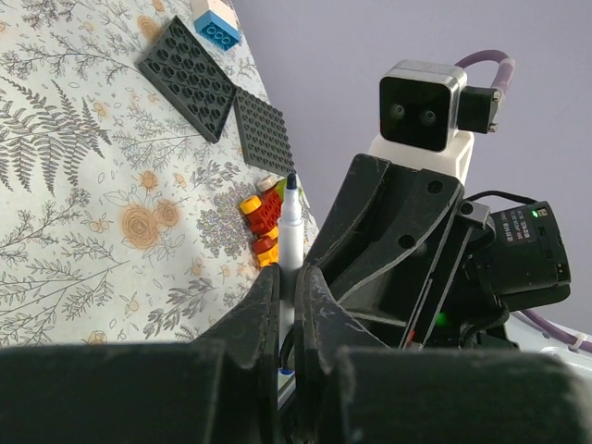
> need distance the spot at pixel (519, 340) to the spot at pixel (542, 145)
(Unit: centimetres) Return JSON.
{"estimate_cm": 39.4}
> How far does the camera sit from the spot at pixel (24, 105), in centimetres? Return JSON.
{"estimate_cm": 32.4}
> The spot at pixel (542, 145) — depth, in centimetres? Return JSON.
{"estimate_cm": 58.9}
